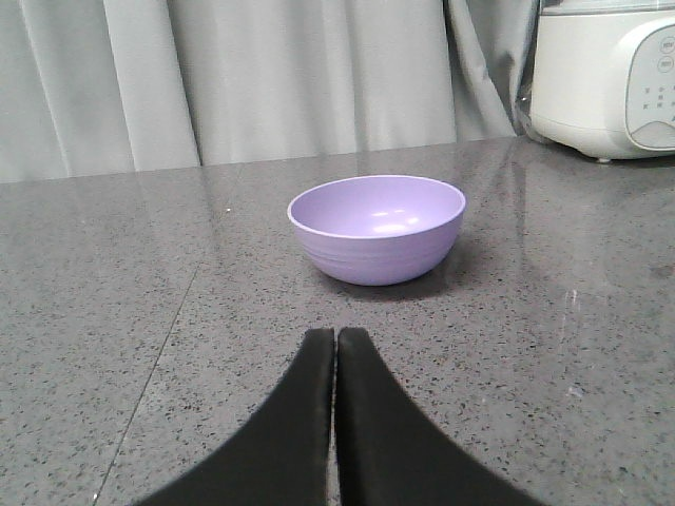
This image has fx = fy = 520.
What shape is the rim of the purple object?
Round
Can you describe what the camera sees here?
A plain light purple bowl sits upright on a speckled grey surface, with dark gripper fingers reaching in from the bottom of the view. Behind it are a pale curtain and, at the upper right, part of a white appliance with buttons on its front.
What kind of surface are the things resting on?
A speckled grey, stone-like countertop
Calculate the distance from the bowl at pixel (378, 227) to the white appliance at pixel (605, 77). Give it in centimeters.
32.3 centimetres
